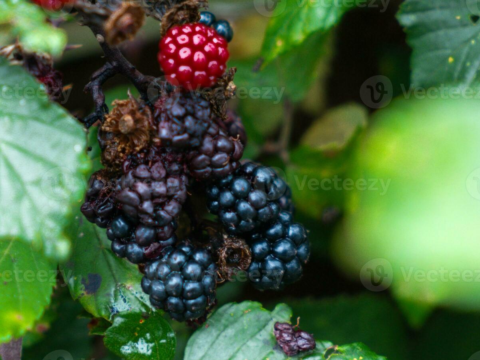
Question: From the camera, how far is the cluster of blackberries at x=165, y=193?
A. 308 millimetres
B. 144 millimetres
Answer: B. 144 millimetres

Question: From the camera, how far is the dried brown sepal at x=125, y=131?
A. 67 millimetres
B. 143 millimetres
Answer: B. 143 millimetres

Question: From the camera, how far is the red raspberry-like berry at x=193, y=56?
A. 150 millimetres
B. 319 millimetres
Answer: A. 150 millimetres

Question: From the camera, how far is the ripe blackberry at x=246, y=198?
A. 283 millimetres
B. 151 millimetres
C. 81 millimetres
D. 43 millimetres
Answer: B. 151 millimetres

Question: From the camera, how far is the point at x=157, y=326?
A. 370 millimetres
B. 165 millimetres
C. 247 millimetres
Answer: B. 165 millimetres

Question: From the camera, how far is the berry stem at x=121, y=61?
A. 154 millimetres
B. 71 millimetres
Answer: A. 154 millimetres

Question: What's the depth to the green leaf at x=4, y=153?
A. 201 millimetres
B. 133 millimetres
Answer: B. 133 millimetres

